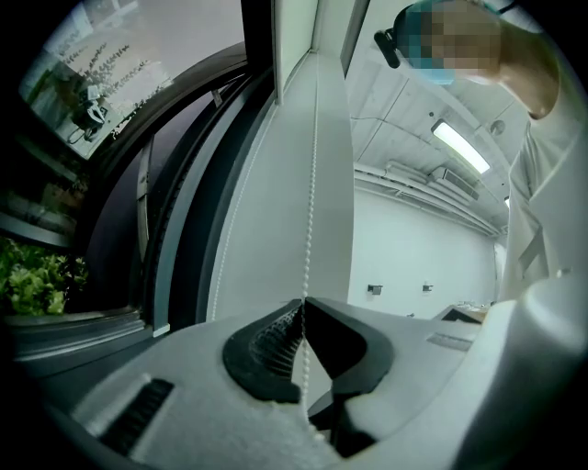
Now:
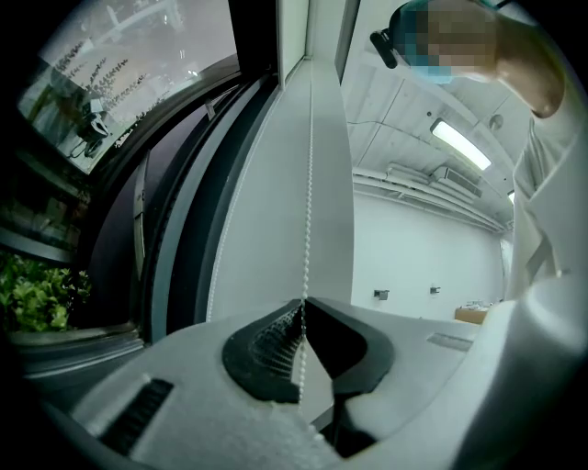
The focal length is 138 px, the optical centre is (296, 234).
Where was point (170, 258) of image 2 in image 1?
[175, 239]
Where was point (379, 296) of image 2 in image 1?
[373, 291]
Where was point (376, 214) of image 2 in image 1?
[373, 210]
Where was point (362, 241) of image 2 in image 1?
[358, 237]
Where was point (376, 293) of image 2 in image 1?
[369, 287]
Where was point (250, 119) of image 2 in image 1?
[256, 109]
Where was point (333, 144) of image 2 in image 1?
[337, 137]
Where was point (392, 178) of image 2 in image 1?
[391, 175]
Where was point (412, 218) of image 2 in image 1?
[408, 217]
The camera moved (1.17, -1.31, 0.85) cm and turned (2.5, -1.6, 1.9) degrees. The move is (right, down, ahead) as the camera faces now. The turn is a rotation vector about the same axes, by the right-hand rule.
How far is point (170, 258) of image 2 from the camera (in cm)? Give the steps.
Same point in image 1: (175, 239)
Lens distortion: too large to triangulate
Depth by eye ≈ 14.6 cm
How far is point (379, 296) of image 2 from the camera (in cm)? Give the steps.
Same point in image 1: (373, 291)
Lens distortion: too large to triangulate
Depth by eye ≈ 157.3 cm
